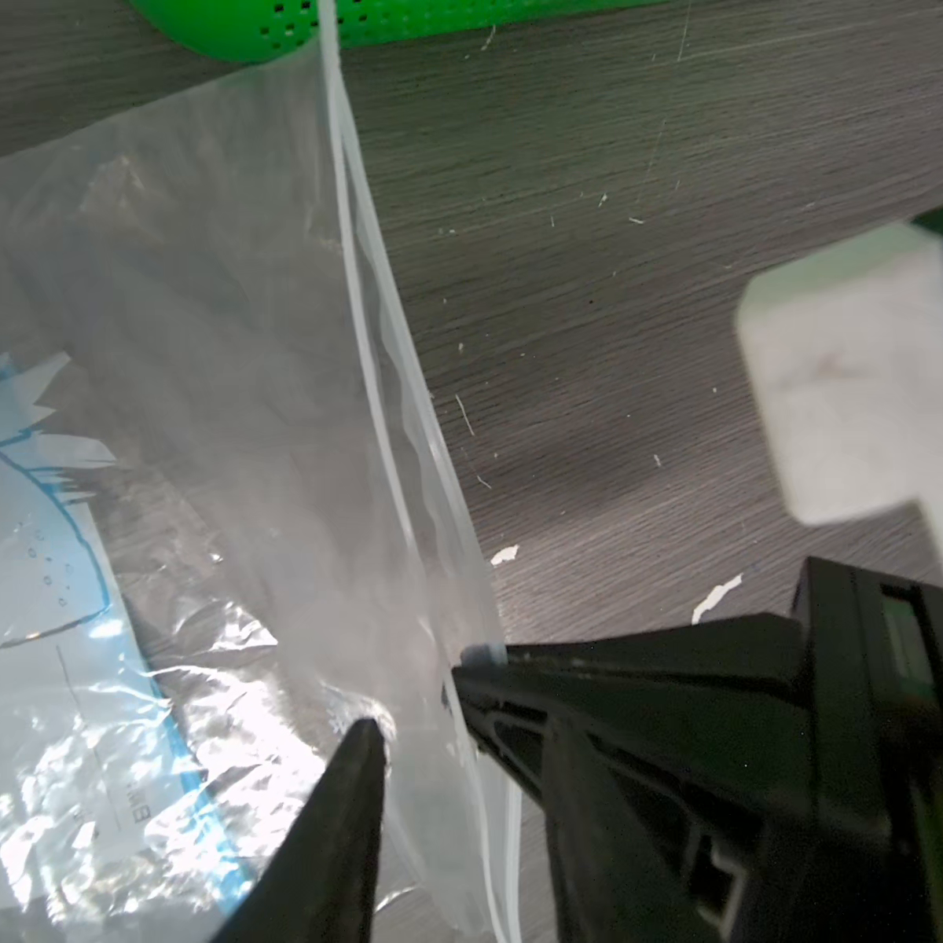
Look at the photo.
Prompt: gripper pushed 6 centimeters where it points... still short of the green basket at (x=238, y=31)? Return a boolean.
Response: true

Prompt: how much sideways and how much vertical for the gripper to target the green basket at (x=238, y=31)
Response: Adjust 6.7 centimeters left and 12.4 centimeters up.

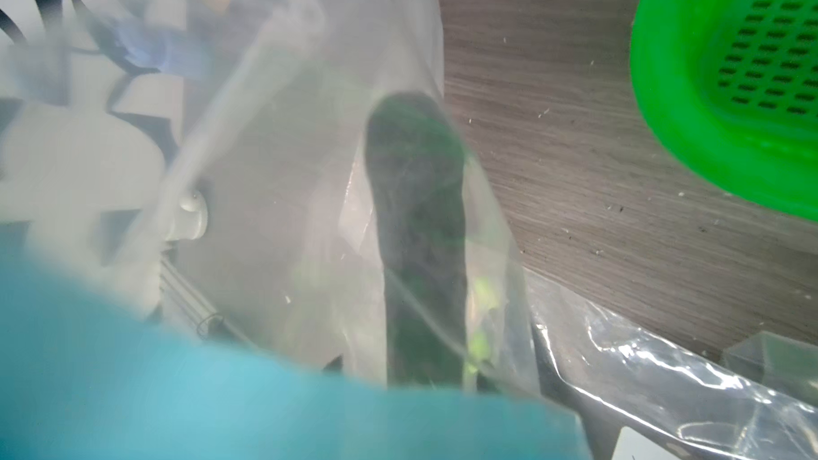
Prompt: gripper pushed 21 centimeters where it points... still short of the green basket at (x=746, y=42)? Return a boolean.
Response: false

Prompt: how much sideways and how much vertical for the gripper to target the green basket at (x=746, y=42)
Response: Adjust 18.4 centimeters right and 8.7 centimeters up.

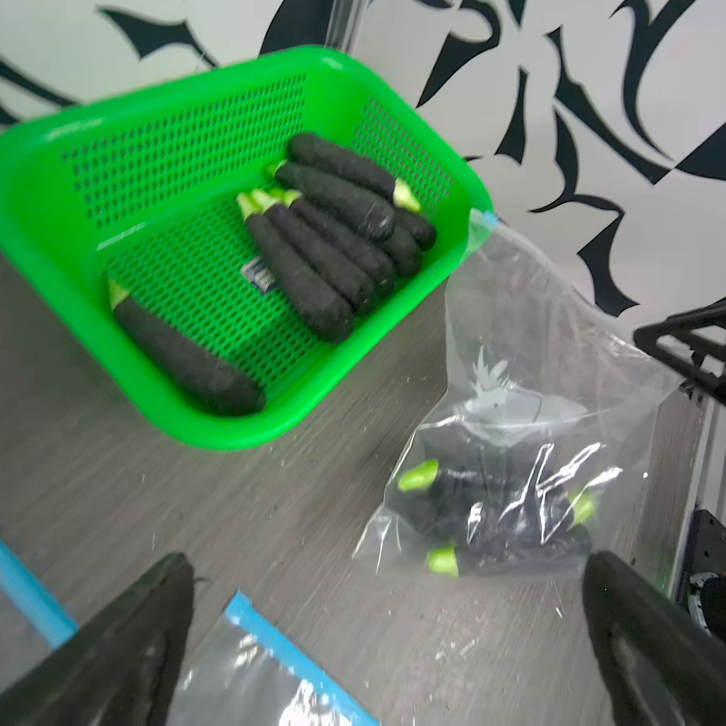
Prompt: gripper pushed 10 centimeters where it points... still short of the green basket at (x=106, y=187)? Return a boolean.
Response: true

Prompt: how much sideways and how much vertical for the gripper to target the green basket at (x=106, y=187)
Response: Adjust 22.2 centimeters left and 4.9 centimeters up.

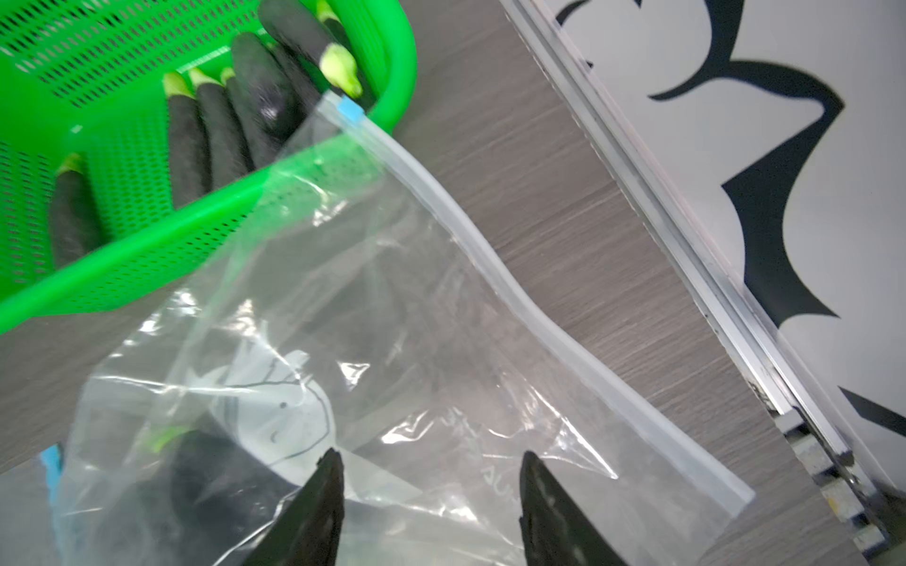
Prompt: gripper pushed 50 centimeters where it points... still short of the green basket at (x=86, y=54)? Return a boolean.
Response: false

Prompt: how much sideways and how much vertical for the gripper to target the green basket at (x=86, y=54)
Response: Adjust 31.2 centimeters left and 13.5 centimeters up.

